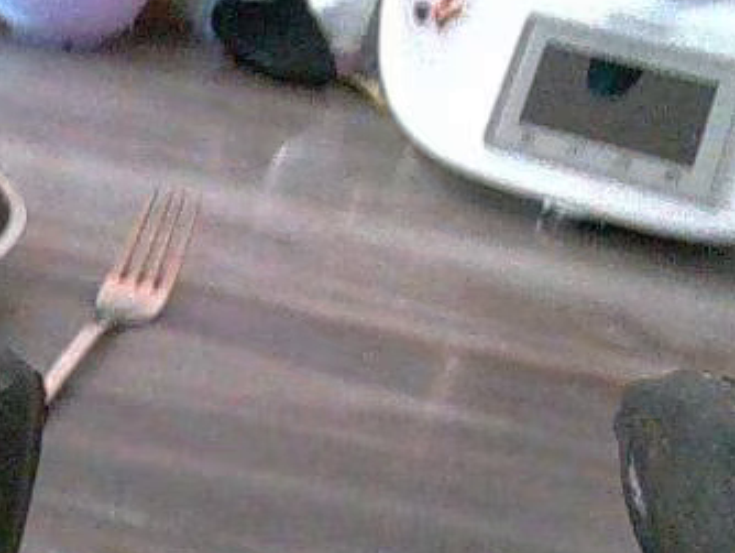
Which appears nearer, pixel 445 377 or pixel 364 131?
pixel 445 377

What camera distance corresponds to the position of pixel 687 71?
1.666 feet

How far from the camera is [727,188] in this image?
484 mm

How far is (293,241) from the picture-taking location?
0.391m

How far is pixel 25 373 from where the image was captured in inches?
3.57

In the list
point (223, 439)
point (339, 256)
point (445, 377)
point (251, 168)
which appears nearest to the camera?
point (223, 439)

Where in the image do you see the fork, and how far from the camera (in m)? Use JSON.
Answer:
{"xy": [124, 294], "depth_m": 0.296}

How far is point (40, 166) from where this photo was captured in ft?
1.305

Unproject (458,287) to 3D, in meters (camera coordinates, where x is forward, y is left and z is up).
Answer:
(0.387, -0.037, -0.005)

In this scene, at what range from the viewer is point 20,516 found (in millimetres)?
89

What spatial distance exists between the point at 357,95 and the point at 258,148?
19.7 cm

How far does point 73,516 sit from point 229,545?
0.037 meters

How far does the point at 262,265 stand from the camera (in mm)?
356

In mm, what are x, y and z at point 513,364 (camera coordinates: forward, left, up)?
(332, -52, -32)

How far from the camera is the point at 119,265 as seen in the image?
31.7cm

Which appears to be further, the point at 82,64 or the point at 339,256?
the point at 82,64

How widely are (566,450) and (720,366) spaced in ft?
0.416

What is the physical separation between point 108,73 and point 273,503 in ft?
1.459
